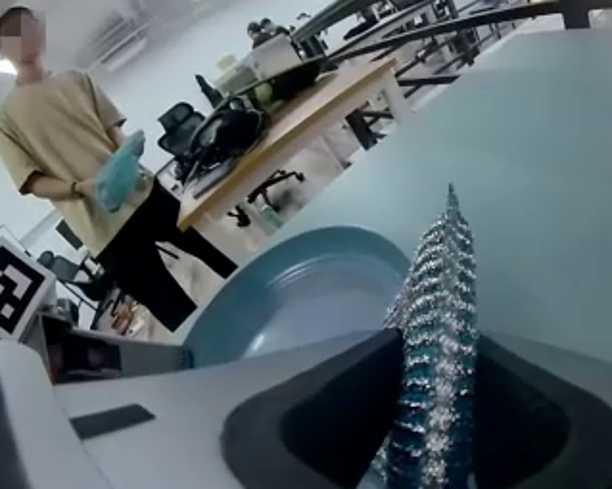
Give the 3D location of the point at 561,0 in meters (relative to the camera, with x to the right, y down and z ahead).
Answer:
(0.468, -0.496, 0.290)

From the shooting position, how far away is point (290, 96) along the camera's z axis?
1203 millimetres

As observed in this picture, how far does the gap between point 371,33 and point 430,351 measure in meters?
2.220

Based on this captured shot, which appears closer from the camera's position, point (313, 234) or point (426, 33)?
point (313, 234)

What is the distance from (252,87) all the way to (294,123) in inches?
15.91

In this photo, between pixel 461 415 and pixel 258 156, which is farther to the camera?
pixel 258 156

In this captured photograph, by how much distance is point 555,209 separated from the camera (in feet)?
0.485

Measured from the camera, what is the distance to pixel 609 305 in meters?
0.096

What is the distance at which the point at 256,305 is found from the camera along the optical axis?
0.966 ft

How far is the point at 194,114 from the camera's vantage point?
2613 millimetres

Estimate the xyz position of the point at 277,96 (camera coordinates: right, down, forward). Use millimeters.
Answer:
(-153, -603, 1168)

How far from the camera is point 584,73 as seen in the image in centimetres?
19.4

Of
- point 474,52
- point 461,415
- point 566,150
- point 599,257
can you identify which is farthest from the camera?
point 474,52

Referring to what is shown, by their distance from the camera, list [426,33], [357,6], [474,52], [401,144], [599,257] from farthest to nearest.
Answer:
[474,52], [357,6], [426,33], [401,144], [599,257]

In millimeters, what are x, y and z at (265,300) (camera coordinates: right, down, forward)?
(-38, 52, 292)

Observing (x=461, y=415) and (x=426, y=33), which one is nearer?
(x=461, y=415)

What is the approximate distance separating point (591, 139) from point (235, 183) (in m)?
0.805

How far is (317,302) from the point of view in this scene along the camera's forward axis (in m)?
0.251

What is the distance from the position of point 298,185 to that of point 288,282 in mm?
2434

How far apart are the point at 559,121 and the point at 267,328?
0.344 metres

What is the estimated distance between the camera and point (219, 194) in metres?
0.825

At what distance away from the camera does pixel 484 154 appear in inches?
9.12

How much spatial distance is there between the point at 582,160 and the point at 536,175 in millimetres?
42
